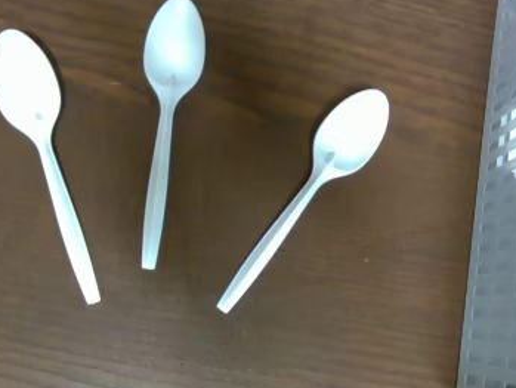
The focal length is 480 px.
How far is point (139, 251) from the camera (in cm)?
29.2
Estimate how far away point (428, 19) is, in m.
0.330
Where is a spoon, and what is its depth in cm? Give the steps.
Pixel: (351, 132)
Endpoints: (219, 309), (382, 92)
Size in the image = sqrt((382 - 219)^2 + (309 - 92)^2) = 271 px
Actual size: about 17.1 cm
Distance = focal length * actual size / size in the image = 480 * 17.1 / 271 = 30.3 cm
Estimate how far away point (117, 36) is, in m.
0.306
